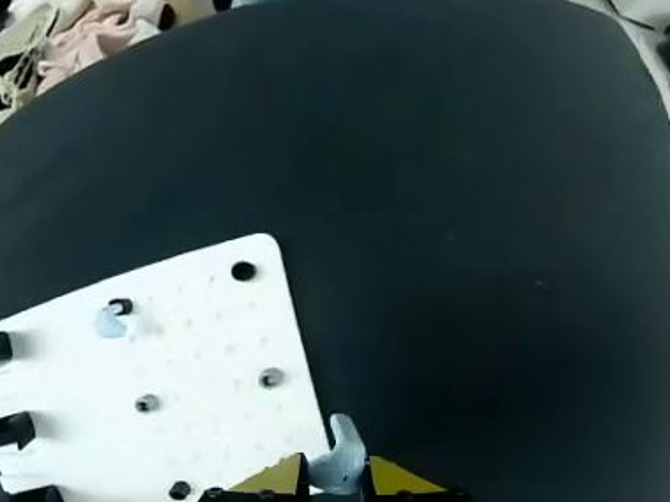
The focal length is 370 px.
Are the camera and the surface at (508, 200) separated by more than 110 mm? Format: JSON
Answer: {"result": true}
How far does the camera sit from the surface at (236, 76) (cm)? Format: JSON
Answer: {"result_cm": 22.5}
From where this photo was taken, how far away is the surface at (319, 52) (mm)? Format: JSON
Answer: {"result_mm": 228}
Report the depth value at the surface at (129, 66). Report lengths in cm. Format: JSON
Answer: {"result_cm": 22.6}
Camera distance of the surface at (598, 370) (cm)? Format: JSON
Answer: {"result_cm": 21.1}
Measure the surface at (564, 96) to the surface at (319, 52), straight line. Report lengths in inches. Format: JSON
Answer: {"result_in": 7.3}
